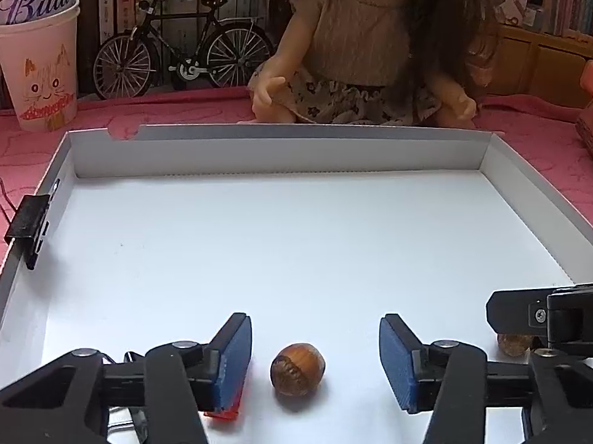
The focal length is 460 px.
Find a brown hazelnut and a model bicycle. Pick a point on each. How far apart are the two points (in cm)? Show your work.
Brown hazelnut: at (298, 367), depth ~ 16.3 cm
Model bicycle: at (183, 52), depth ~ 39.6 cm
Difference across the image ~ 23.8 cm
Depth difference = 39.6 - 16.3 = 23.3 cm
Straight-line distance = sqrt(difference across the image**2 + depth difference**2) = sqrt(23.8**2 + 23.3**2) = 33.3 cm
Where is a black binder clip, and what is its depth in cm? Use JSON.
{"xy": [28, 224], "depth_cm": 17.9}
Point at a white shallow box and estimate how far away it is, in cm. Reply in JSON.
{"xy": [543, 200], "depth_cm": 27.9}
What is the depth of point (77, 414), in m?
0.067
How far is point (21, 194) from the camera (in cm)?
25.4
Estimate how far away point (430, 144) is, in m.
0.323
